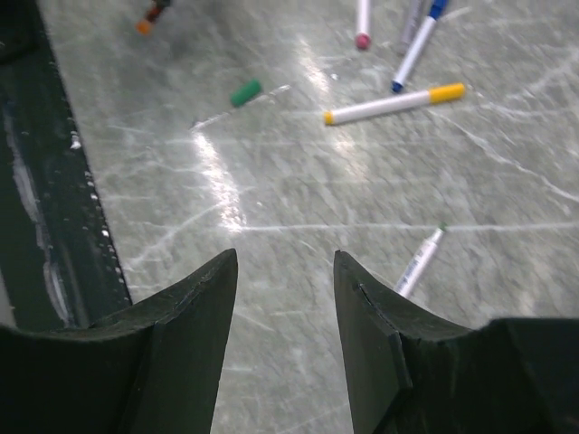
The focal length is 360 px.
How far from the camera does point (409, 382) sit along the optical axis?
5.5 cm

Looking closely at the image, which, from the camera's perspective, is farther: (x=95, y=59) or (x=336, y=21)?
(x=95, y=59)

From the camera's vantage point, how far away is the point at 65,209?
34.8cm

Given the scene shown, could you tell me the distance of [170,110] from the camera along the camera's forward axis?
1.134 feet

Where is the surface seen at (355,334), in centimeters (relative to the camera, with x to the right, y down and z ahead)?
(1.6, 3.2, 9.5)

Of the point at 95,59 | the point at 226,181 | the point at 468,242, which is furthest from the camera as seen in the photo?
the point at 95,59

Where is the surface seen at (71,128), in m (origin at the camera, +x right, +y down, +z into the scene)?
(-0.226, -0.087, 0.356)

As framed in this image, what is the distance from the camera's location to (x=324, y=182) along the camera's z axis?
32.1 centimetres

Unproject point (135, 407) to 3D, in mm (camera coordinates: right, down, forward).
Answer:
(-30, 35, 65)

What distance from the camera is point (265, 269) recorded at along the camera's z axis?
1.050 ft

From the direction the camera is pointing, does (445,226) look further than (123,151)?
No

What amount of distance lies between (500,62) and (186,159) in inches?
11.73

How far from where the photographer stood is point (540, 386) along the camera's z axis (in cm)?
3.0

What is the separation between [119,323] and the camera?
0.076 meters

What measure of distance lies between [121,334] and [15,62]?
0.442 meters

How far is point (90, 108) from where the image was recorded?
1.171ft

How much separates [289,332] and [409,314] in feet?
0.805

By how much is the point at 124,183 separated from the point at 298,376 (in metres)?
0.244

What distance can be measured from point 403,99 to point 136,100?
257 millimetres

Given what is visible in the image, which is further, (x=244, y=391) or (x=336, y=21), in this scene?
(x=336, y=21)

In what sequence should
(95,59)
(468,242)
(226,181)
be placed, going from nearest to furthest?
(468,242)
(226,181)
(95,59)

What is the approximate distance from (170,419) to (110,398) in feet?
0.084

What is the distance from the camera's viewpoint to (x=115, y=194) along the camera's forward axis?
34.5 cm
